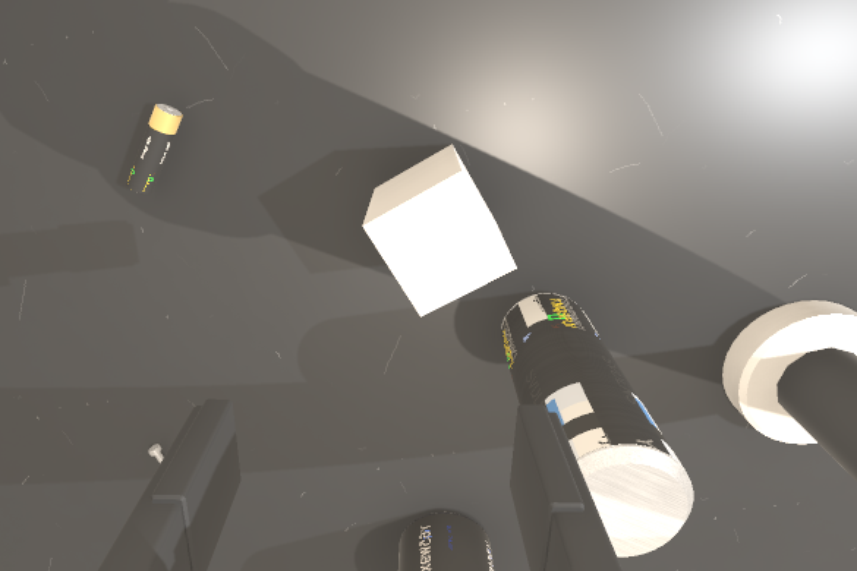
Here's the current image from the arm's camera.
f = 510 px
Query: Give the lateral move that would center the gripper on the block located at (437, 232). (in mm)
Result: 22 mm right
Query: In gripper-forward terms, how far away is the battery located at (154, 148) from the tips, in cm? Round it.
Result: roughly 18 cm
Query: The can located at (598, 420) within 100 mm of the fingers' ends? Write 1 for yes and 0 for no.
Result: 0
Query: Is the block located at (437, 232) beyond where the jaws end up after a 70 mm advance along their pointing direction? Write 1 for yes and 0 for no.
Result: 1
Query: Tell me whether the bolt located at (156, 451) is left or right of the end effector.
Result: left
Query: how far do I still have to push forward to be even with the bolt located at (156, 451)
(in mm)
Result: roughly 184 mm
